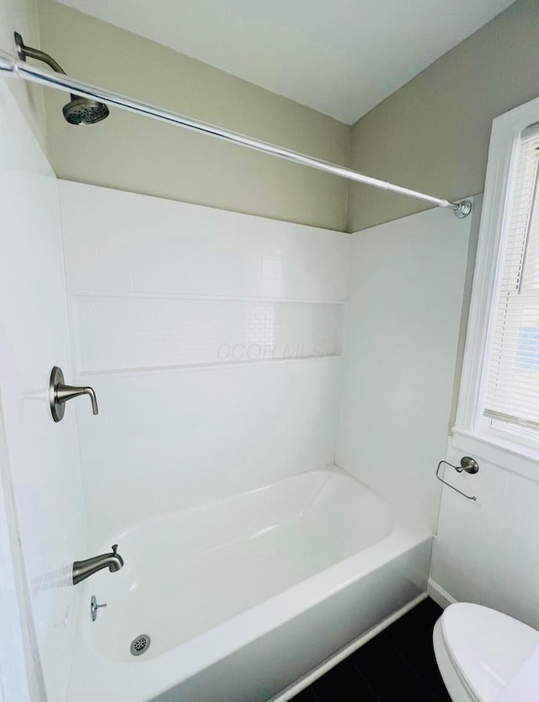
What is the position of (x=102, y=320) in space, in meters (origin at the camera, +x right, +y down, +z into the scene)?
(-0.78, -0.14, 1.34)

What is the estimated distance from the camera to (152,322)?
1444mm

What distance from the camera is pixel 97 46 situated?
1192mm

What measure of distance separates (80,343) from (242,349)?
0.81 m

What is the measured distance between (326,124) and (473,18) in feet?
2.56

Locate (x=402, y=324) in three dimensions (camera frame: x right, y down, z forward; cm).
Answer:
(72, -14, 155)

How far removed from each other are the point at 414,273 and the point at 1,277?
1583 millimetres

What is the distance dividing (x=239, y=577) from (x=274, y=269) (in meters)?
1.69

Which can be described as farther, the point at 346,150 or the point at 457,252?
the point at 346,150

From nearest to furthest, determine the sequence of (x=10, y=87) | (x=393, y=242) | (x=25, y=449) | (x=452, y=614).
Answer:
(x=25, y=449) → (x=10, y=87) → (x=452, y=614) → (x=393, y=242)

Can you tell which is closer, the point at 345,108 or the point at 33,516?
the point at 33,516

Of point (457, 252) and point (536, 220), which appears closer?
point (536, 220)

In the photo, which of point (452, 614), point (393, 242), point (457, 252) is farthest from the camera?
point (393, 242)

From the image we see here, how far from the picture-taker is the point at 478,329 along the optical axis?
1.21 metres

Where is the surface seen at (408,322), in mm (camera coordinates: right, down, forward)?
(740, -150, 1514)

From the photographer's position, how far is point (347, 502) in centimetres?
183

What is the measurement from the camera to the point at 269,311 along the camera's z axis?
69.1 inches

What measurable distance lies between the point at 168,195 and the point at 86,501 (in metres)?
1.53

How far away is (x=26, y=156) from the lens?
759mm

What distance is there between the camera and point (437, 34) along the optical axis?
1.20m

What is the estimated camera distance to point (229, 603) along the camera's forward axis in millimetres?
1384

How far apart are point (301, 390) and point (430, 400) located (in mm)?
741

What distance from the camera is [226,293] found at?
1.54m
